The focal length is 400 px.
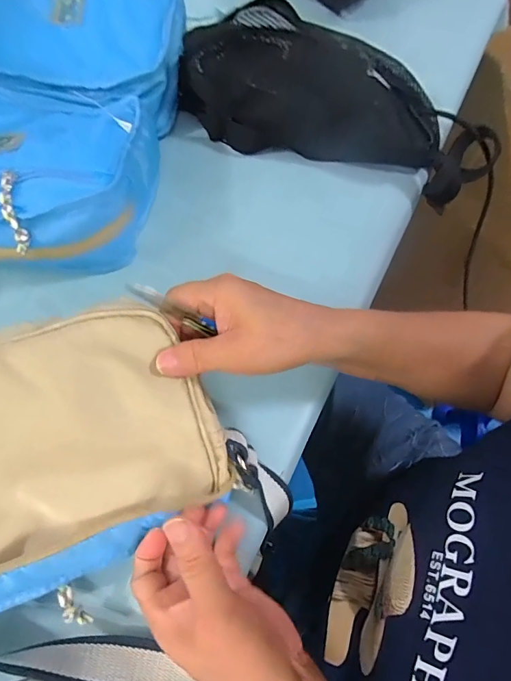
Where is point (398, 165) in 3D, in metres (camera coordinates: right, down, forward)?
(0.147, -0.177, 0.454)

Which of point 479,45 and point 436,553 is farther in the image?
point 479,45

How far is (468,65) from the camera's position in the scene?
0.70 meters

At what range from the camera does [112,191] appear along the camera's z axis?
0.34m

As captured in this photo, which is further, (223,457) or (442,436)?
(442,436)

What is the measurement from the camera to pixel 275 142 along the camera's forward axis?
0.46m

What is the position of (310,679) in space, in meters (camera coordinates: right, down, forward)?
(0.029, 0.182, 0.192)

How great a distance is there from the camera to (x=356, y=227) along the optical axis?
44.4 cm

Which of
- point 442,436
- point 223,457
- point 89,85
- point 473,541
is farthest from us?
point 442,436

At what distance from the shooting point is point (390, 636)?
0.701 ft

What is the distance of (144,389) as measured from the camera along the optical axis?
0.791 ft

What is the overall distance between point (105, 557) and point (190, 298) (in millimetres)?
176

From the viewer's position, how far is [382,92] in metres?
0.44

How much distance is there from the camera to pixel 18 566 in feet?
0.70

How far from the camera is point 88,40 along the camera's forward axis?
17.09 inches

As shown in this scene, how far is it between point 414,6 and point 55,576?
0.79 meters

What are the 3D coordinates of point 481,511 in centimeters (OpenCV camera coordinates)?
(12.6, 9.8, 22.0)

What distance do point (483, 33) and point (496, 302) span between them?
0.40 metres

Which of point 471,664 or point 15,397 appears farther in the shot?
point 15,397

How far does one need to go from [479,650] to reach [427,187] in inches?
16.79

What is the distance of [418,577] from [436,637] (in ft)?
0.11

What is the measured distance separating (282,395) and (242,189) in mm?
235

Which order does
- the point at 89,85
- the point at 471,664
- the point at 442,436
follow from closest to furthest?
the point at 471,664 → the point at 89,85 → the point at 442,436
